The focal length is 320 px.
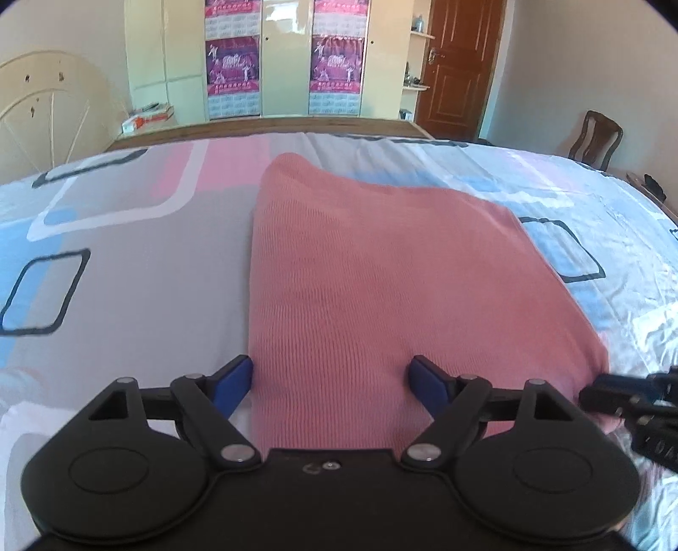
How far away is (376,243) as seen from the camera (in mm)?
211

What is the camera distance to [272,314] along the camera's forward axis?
0.163 m

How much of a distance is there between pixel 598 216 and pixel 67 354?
0.698 metres

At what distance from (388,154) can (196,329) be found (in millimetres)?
357

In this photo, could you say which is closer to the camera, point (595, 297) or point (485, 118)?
point (595, 297)

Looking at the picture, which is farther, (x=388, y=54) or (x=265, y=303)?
(x=388, y=54)

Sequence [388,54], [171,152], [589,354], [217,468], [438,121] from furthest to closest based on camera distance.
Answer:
[438,121]
[388,54]
[171,152]
[589,354]
[217,468]

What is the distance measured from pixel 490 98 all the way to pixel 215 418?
12.164ft

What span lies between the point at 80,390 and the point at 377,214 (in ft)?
0.845

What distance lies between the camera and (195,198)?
0.314 metres

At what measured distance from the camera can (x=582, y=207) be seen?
0.386 metres

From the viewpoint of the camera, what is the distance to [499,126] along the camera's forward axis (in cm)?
269.5

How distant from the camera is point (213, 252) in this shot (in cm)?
25.5

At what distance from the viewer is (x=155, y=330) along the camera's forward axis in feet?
0.645

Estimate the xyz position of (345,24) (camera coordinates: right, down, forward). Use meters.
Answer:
(0.095, -1.886, 1.676)

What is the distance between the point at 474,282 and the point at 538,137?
3.026m

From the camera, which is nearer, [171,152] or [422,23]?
[171,152]

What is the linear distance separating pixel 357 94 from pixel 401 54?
500 mm

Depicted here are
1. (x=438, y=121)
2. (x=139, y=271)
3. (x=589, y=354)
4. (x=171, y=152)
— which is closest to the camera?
(x=589, y=354)

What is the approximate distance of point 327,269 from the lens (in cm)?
18.4

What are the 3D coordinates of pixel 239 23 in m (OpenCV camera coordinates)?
(-0.639, -1.824, 1.541)

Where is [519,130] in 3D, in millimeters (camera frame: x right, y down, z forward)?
(1850, -1550, 2425)

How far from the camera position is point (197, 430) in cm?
6.5
